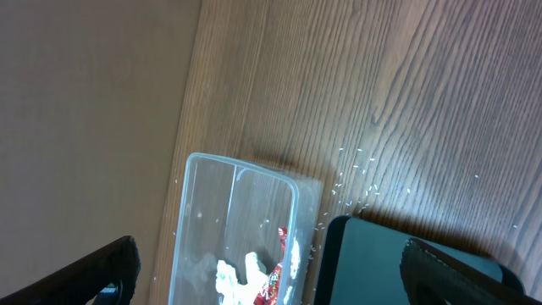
Find the depth of the spot at pixel (92, 257).
Answer:
7.5 cm
Camera distance of the spot at pixel (334, 268)?
Answer:
36.8 cm
Could you estimate how far the spot at pixel (391, 172) is from the camera?
Answer:
33.7 cm
Distance from the spot at pixel (334, 268) to the spot at pixel (391, 172)?
Answer:
15.0 cm
What depth would a depth sensor at the camera report for the spot at pixel (295, 39)?
Answer:
41.2 cm
What's the distance from my viewpoint to the spot at pixel (364, 233)?
Answer:
34.9 cm
Figure out whether the spot at pixel (500, 230) or the spot at pixel (56, 165) is nearer the camera.
Answer:
the spot at pixel (500, 230)
